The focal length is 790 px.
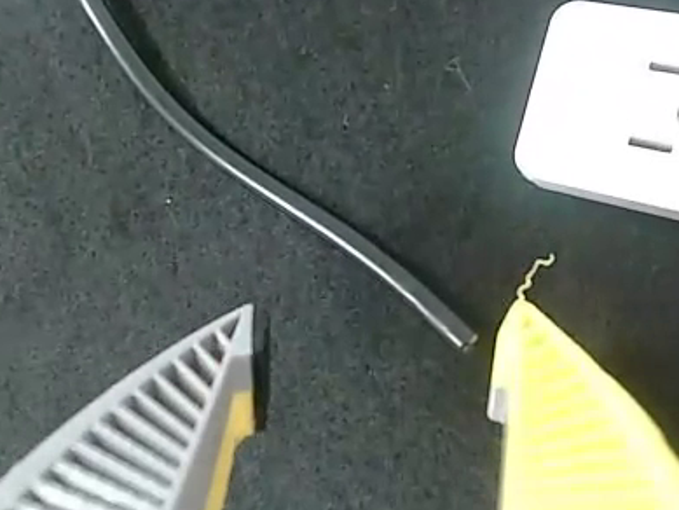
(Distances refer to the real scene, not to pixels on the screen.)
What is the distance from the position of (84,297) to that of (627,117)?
11.6cm

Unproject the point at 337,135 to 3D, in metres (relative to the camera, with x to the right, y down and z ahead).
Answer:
(0.000, -0.024, 0.160)

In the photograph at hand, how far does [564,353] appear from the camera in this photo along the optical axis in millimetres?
118

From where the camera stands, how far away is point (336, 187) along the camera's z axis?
15.9 cm

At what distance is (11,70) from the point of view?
0.598 feet

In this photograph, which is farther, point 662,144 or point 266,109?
point 266,109

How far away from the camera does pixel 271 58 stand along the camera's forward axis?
0.539 feet

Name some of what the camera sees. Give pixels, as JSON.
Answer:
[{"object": "black cable", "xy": [257, 182]}]

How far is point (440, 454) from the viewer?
152mm

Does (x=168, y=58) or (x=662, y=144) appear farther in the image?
(x=168, y=58)

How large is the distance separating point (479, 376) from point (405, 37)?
2.64 inches

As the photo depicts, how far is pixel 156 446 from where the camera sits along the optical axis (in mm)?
97

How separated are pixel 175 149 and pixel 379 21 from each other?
51 mm

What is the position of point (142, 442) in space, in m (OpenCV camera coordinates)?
(-0.024, 0.023, 0.098)

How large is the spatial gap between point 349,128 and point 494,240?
3.6 cm

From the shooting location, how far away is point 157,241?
0.170 metres

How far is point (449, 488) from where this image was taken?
0.496 feet

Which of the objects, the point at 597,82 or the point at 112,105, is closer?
the point at 597,82
